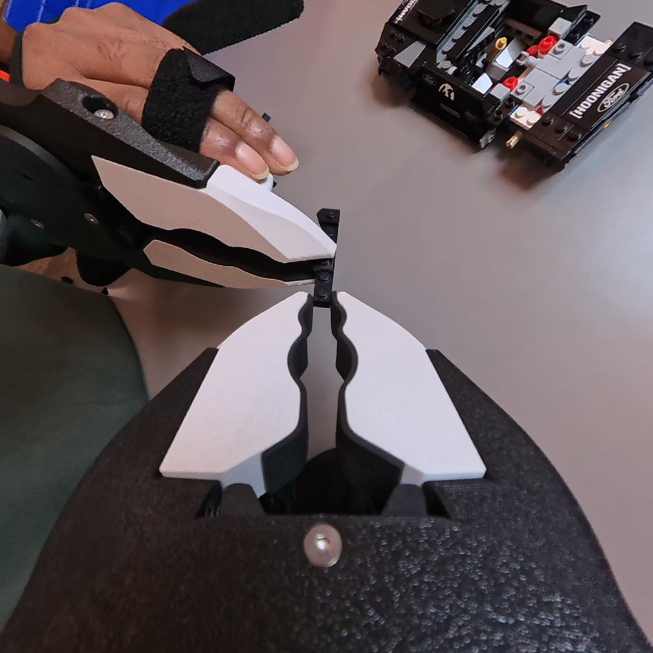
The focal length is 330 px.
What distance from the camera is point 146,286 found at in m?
0.357

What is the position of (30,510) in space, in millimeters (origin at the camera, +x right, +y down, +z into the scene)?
(-200, 123, 222)

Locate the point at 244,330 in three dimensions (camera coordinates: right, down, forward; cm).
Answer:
(-2.6, 0.1, 10.4)

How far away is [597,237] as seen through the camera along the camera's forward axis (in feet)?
0.575

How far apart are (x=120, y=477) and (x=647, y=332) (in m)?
0.224

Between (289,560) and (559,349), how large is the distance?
188mm

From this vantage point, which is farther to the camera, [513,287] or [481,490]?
[513,287]

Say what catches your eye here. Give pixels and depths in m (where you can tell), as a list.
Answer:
- grey table (523, 306): 0.189 m
- part-built black lego car (523, 76): 0.183 m
- thin black lego plate (329, 222)

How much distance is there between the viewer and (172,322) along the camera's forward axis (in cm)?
33.3

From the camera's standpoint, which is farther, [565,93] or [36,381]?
[36,381]

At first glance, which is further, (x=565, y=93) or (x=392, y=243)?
(x=392, y=243)

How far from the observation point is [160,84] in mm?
110

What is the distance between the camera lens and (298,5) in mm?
164

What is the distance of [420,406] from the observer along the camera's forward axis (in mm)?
78

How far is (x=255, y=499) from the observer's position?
0.195 feet

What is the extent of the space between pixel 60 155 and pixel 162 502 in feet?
0.409

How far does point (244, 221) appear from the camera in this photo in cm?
11.9

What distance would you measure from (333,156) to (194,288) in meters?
0.179
